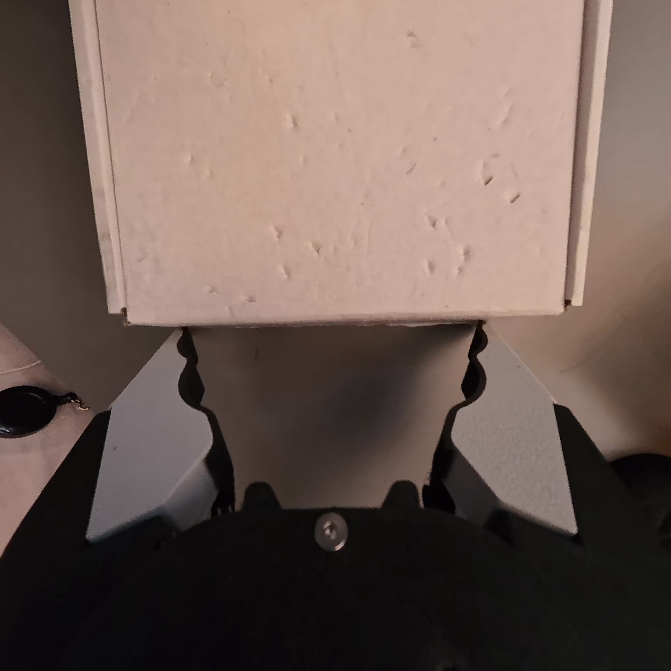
The white mailer box at (345, 163) lies at a distance from the point at (516, 355) of about 0.087 m.
Along the camera's viewing axis, the white mailer box at (345, 163) is 0.088 m out.
The picture puts the point at (516, 355) at a depth of 0.099 m.
The point at (554, 66) lies at a distance from the point at (40, 336) of about 0.239 m.
In this image, the point at (96, 392) is behind the point at (189, 35) by roughly 0.065 m.
The estimated depth of the point at (554, 66) from the camera is 0.084 m.
The range from the camera to the point at (287, 329) is 0.147 m.
From the point at (96, 392) to the point at (287, 329) it is 0.106 m.
